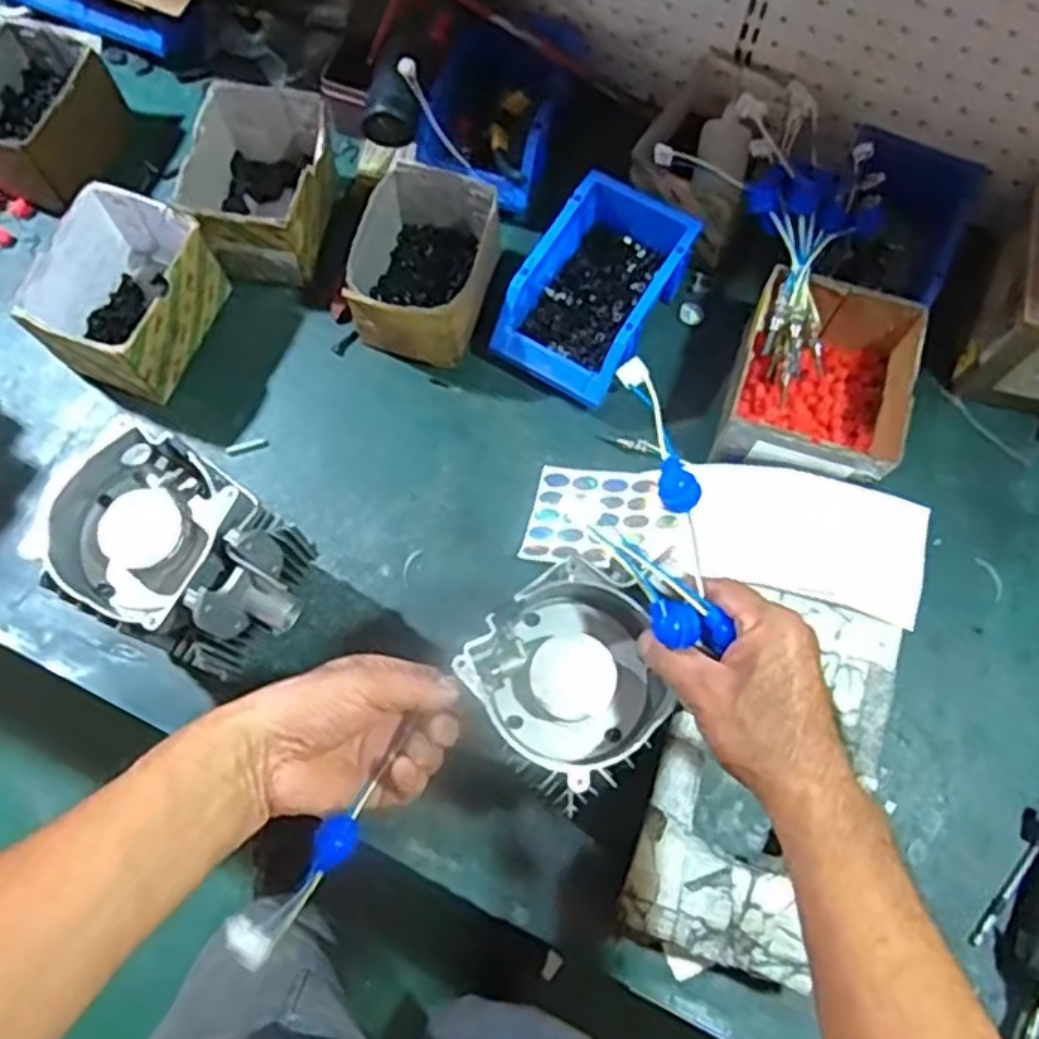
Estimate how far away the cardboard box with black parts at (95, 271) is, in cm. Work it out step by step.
Edge pixels: (172, 208), (76, 373)
True span ≈ 16.9 cm
Span in pixels = √((172 − 76)² + (373 − 208)²) = 191 px
Focal length ≈ 850 px
Depth = focal length × true span ÷ span in pixels = 850 × 16.9 ÷ 191 = 75.2 cm
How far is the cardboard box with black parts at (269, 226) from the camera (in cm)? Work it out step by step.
Edge pixels: (254, 85), (254, 280)
True span ≈ 18.2 cm
Span in pixels = 280 − 85 = 195 px
Depth = focal length × true span ÷ span in pixels = 850 × 18.2 ÷ 195 = 79.3 cm
